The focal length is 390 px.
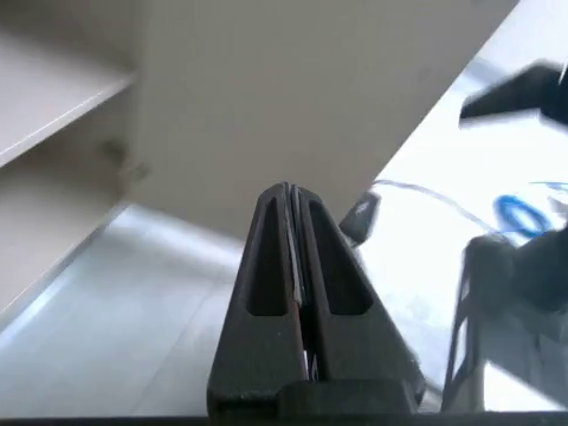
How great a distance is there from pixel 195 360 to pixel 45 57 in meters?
0.57

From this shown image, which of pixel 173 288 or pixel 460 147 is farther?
pixel 460 147

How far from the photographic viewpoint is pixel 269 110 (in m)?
0.51

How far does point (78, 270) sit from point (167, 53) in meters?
0.47

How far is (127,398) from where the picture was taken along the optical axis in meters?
0.65

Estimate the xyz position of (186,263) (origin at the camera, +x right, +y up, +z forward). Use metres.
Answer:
(-0.218, -0.112, 0.845)

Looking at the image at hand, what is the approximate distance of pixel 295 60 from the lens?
0.46m

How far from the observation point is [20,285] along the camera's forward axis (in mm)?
576

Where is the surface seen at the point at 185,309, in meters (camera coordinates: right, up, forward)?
(-0.207, -0.201, 0.789)

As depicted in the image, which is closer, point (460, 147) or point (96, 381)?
point (96, 381)

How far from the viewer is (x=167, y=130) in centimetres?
57.3

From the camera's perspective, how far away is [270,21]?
43.5 cm

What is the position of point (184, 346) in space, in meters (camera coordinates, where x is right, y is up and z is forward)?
(-0.199, -0.263, 0.745)

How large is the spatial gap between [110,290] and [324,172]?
0.48 metres

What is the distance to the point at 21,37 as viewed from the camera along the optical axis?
0.50 metres

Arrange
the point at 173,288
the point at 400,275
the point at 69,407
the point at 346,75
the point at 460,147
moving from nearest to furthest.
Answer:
the point at 346,75 < the point at 69,407 < the point at 173,288 < the point at 400,275 < the point at 460,147

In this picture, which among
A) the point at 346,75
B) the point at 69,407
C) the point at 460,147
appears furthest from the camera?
the point at 460,147

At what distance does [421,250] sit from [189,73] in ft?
3.01

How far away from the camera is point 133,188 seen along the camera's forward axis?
26.74 inches

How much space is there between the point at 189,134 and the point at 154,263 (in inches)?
13.92

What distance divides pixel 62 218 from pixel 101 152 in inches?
5.63

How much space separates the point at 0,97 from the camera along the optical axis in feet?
1.39

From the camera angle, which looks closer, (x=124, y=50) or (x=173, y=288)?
(x=124, y=50)
